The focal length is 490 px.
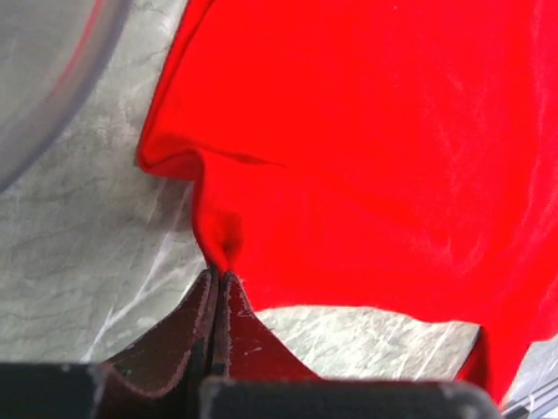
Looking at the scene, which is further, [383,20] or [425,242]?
[425,242]

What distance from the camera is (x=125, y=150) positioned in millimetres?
156

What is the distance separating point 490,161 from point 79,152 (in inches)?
9.74

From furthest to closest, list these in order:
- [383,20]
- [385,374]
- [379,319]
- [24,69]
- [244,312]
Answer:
1. [385,374]
2. [379,319]
3. [383,20]
4. [24,69]
5. [244,312]

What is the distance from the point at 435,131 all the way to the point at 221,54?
137mm

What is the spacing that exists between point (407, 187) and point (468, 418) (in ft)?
0.776

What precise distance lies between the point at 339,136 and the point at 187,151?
0.076m

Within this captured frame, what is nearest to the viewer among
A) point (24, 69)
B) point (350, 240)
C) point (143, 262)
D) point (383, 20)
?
point (24, 69)

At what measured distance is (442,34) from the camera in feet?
0.765

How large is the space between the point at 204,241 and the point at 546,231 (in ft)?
1.097

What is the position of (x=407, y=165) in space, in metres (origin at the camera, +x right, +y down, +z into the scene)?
(0.065, -0.022, 0.254)

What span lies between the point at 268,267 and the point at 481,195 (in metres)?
0.172

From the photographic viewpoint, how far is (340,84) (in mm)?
203

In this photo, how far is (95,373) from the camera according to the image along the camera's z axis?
0.115 ft

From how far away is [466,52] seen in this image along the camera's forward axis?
25.1 cm

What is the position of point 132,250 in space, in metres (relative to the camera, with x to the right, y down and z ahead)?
(-0.053, 0.015, 0.172)

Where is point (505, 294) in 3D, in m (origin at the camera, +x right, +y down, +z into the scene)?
(0.181, 0.069, 0.403)

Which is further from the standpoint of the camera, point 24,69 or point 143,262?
point 143,262

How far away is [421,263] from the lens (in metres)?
0.294

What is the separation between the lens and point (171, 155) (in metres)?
0.164

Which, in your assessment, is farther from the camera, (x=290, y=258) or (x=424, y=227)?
(x=424, y=227)

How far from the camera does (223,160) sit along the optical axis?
0.585 feet

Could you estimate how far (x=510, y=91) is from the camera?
0.943ft
